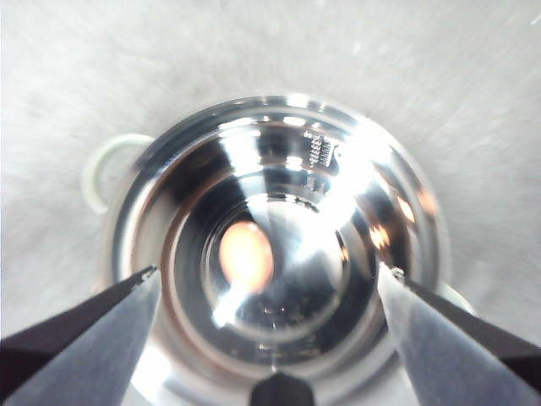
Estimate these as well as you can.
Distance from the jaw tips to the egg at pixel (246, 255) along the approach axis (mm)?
About 196 millimeters.
